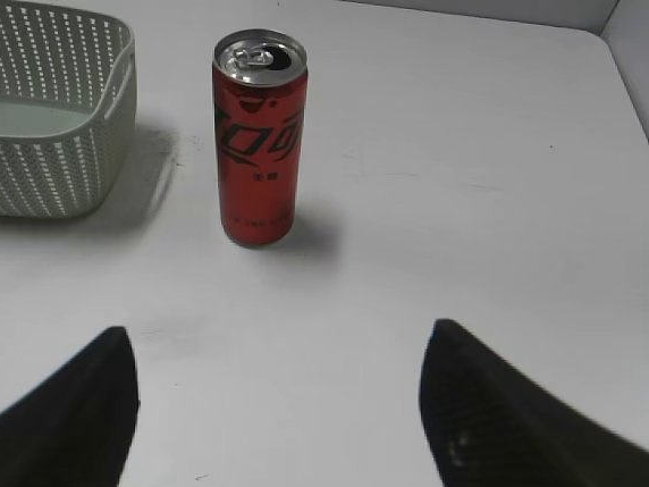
hand-frame displacement to the basket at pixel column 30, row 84 - Left by 8.0 in, up by 0.3 in and forward by 15.3 in
